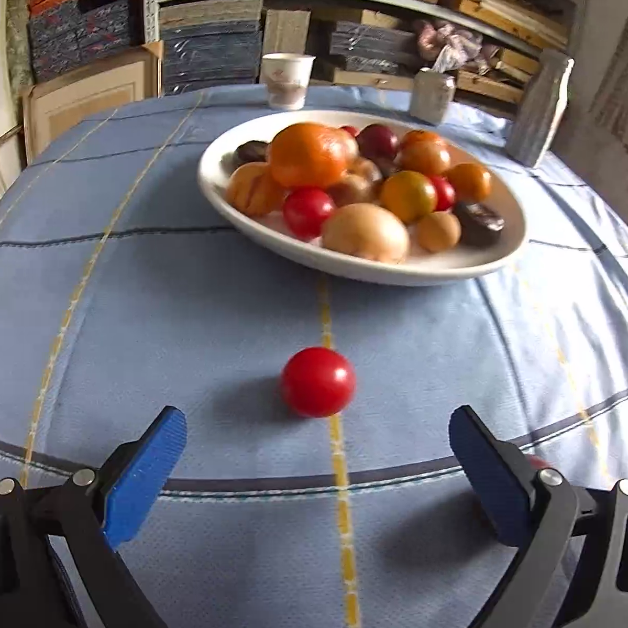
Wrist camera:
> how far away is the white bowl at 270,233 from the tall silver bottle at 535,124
about 18.8 inches
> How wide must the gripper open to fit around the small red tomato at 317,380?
about 1.2 inches
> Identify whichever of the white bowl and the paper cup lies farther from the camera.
the paper cup
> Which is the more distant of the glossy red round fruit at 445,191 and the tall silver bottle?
the tall silver bottle
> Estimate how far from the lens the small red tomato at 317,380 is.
about 4.7 inches
